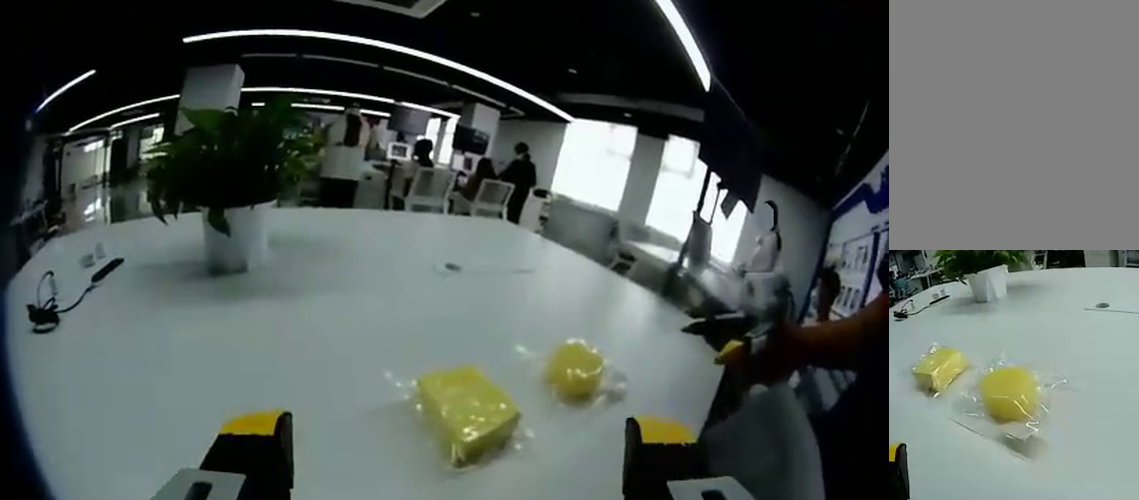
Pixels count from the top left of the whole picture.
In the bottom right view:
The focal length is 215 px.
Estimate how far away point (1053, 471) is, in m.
0.199
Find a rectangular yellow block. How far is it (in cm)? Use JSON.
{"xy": [939, 366], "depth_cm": 35.9}
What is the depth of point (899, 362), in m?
0.510
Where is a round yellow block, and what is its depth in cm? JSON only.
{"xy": [1010, 393], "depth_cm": 26.2}
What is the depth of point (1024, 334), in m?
0.501
